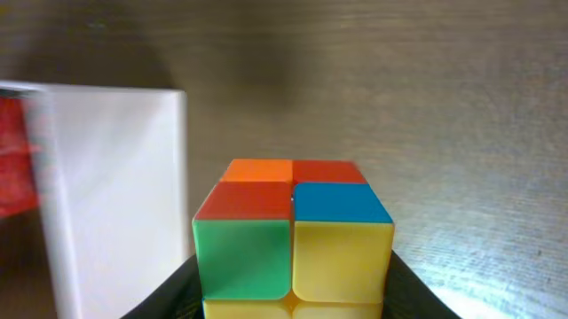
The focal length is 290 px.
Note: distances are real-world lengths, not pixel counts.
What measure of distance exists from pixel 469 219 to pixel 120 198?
222 mm

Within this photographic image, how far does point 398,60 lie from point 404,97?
2.3cm

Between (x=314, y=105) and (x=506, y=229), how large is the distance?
0.144 m

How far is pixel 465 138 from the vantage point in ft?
0.573

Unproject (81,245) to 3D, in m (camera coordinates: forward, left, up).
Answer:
(0.155, 0.109, -0.048)

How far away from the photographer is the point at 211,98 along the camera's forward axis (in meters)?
0.215

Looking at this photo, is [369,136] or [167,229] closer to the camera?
[369,136]

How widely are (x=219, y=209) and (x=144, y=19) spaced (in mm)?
205

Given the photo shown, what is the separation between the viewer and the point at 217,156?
223 mm

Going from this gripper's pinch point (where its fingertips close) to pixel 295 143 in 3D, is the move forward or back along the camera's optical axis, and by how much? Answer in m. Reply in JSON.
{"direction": "forward", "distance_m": 0.110}

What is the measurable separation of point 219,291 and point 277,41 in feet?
0.540

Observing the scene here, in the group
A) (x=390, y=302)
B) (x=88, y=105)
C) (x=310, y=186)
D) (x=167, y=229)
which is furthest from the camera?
(x=167, y=229)

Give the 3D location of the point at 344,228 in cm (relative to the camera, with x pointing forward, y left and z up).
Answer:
(6.9, -1.5, -1.7)

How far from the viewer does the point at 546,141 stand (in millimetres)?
164

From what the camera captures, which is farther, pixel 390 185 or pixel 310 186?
pixel 390 185

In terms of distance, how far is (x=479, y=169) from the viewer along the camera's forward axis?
176 mm

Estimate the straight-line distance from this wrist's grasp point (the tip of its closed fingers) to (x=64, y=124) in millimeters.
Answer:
125

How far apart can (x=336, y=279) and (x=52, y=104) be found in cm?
14.5

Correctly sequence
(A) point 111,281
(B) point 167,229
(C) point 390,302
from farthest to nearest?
(B) point 167,229 > (A) point 111,281 > (C) point 390,302

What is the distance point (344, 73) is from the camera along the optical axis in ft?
0.610

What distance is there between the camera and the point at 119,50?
0.748 ft

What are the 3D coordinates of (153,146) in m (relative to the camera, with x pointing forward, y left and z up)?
(0.206, 0.091, 0.008)

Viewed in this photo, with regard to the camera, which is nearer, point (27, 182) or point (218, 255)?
point (218, 255)

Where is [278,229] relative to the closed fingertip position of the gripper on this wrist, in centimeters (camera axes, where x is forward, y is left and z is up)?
(-2.5, 0.1, 1.8)

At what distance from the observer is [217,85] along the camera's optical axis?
211 millimetres

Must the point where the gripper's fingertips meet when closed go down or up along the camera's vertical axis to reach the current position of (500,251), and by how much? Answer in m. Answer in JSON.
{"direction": "down", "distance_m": 0.025}

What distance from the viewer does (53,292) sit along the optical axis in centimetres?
30.5
